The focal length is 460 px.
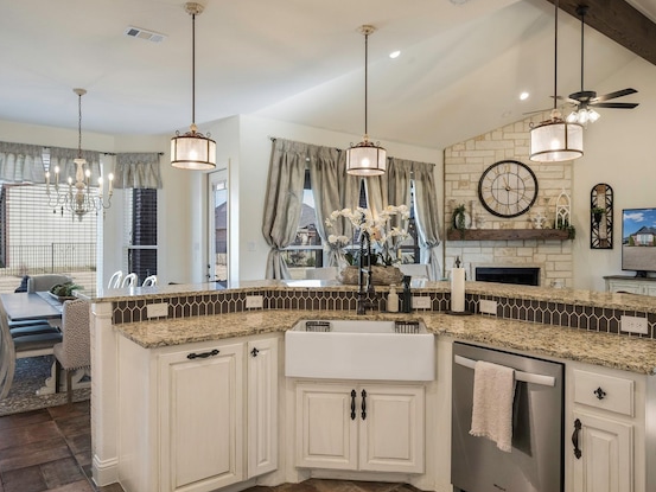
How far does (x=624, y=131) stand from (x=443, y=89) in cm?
299

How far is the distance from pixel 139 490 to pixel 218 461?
0.40 metres

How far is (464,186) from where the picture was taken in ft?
24.3

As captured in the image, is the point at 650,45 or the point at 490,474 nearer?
the point at 490,474

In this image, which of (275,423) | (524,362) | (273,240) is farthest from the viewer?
(273,240)

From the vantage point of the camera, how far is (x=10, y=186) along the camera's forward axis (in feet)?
18.3

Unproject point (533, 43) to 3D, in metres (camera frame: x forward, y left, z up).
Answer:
(5.22, -2.36, 2.33)

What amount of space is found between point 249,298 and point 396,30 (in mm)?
2140

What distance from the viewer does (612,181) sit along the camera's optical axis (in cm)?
664

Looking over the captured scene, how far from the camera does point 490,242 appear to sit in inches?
289

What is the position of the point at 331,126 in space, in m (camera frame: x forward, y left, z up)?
(5.84, -0.05, 1.53)

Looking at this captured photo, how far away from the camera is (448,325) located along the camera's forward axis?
2475 millimetres

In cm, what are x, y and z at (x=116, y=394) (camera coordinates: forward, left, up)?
(247, 114, -80)

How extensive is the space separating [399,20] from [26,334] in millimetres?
4146

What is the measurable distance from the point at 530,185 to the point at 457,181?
3.74ft

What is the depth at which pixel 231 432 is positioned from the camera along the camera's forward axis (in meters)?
2.34

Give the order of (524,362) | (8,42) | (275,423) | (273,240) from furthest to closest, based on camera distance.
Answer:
(273,240) > (8,42) > (275,423) > (524,362)

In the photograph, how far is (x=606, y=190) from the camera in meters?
6.69

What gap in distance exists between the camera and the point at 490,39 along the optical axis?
194 inches

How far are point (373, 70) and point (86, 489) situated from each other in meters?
4.33

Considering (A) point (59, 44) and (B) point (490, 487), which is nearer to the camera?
(B) point (490, 487)

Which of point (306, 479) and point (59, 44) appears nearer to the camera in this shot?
point (306, 479)

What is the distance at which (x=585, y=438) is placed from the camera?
1844mm
